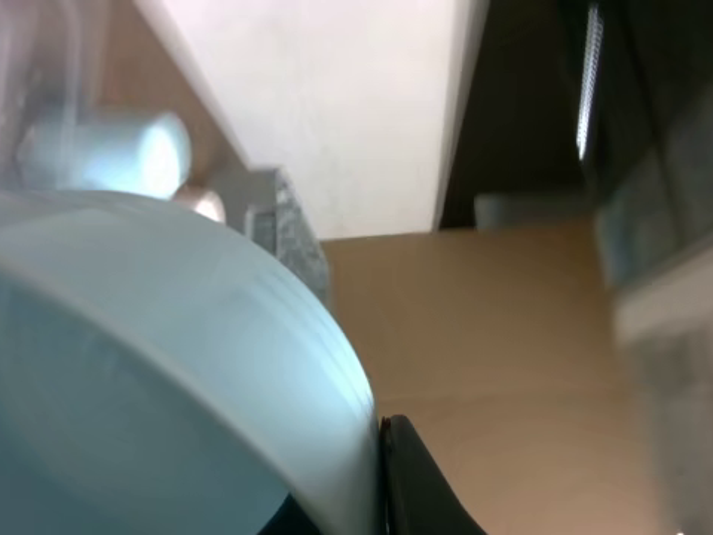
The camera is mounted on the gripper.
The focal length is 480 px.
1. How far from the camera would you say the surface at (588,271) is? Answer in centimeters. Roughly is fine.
about 114 cm
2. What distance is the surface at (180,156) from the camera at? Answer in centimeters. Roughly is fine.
about 38 cm
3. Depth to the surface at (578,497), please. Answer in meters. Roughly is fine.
about 1.00 m
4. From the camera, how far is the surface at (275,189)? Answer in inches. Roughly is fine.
about 26 in
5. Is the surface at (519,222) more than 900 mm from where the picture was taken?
yes
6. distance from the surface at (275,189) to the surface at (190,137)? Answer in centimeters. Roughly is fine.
about 12 cm
